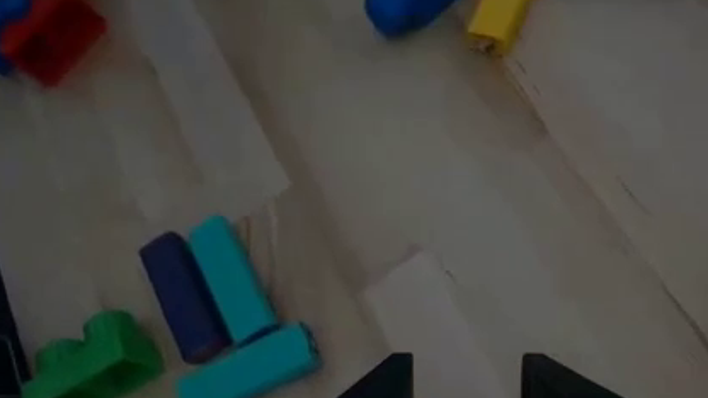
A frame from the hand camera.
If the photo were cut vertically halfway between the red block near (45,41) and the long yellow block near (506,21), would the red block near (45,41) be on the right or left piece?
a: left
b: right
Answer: a: left
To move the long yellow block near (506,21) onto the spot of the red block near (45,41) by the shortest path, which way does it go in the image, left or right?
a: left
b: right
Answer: a: left
